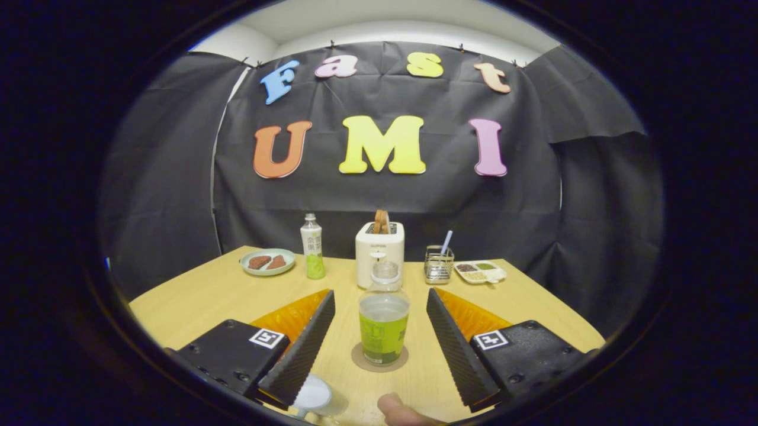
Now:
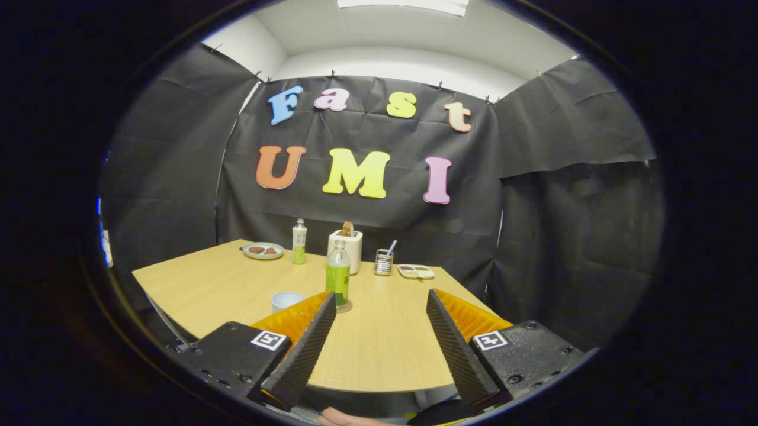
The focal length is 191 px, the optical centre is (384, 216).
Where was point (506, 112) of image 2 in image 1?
[540, 75]
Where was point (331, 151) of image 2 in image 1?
[345, 121]
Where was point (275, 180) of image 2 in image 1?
[277, 166]
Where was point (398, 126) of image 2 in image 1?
[426, 86]
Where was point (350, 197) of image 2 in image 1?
[378, 176]
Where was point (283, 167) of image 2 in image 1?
[286, 148]
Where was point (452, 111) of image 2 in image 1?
[485, 71]
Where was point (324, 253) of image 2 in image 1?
[351, 257]
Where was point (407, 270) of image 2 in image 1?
[469, 272]
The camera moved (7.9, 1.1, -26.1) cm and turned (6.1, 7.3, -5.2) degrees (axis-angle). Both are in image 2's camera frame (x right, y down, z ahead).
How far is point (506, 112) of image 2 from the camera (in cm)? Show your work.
Same point in image 1: (540, 75)
Lens distortion: too large to triangulate
Depth: about 86.8 cm
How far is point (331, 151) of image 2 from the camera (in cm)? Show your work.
Same point in image 1: (345, 121)
Lens distortion: too large to triangulate
Depth: about 99.9 cm
